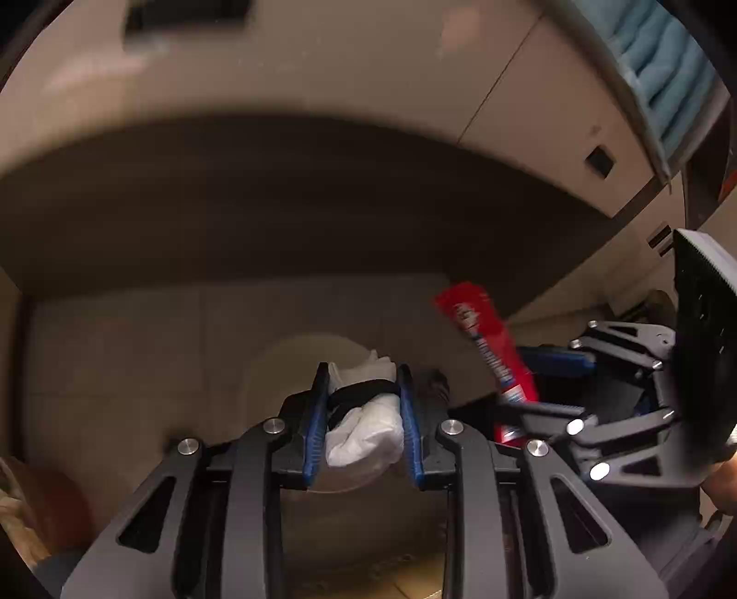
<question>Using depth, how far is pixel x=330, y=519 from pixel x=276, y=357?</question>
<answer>41.7 centimetres</answer>
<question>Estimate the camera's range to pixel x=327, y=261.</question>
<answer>73.8 centimetres</answer>
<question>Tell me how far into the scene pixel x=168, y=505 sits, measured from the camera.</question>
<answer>4.4 centimetres</answer>
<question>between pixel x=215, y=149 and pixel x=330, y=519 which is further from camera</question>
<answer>pixel x=330, y=519</answer>
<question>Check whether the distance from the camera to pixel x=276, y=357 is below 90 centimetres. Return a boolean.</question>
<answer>true</answer>
